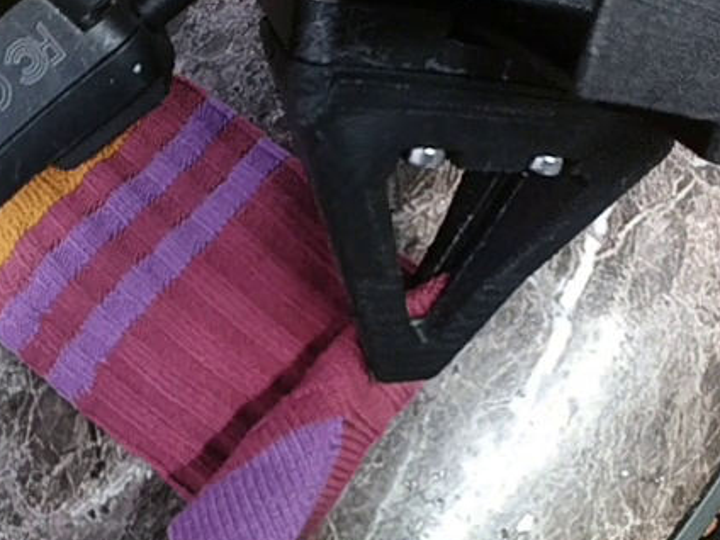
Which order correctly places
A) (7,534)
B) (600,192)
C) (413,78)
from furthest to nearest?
(7,534), (600,192), (413,78)

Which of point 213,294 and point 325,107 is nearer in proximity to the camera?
point 325,107

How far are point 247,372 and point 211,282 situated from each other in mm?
23

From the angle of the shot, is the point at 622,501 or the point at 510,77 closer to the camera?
the point at 510,77

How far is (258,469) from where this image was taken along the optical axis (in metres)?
0.115

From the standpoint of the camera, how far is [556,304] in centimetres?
16.0

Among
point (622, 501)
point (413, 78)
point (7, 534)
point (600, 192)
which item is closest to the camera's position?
point (413, 78)

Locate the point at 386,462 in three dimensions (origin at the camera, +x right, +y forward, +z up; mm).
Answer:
(7, 144, -49)

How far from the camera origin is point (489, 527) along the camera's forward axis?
0.468 feet

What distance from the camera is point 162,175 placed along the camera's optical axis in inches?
5.53

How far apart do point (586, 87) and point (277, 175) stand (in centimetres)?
10.3

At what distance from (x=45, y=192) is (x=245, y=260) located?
0.055m

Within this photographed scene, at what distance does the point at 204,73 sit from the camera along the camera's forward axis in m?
0.165

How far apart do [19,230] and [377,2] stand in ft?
0.363

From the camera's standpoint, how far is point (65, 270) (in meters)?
0.130

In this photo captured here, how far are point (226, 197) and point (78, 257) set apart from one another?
4.0 cm

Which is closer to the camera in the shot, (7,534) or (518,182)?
(518,182)

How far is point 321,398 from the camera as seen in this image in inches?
4.89

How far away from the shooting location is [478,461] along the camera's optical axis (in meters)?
0.147

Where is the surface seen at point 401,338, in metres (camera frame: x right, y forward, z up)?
(0.009, 0.119, -0.014)

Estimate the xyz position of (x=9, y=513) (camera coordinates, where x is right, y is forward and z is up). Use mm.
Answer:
(-94, 127, -65)

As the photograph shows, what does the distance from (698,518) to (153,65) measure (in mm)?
186

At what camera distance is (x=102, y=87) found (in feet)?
0.226
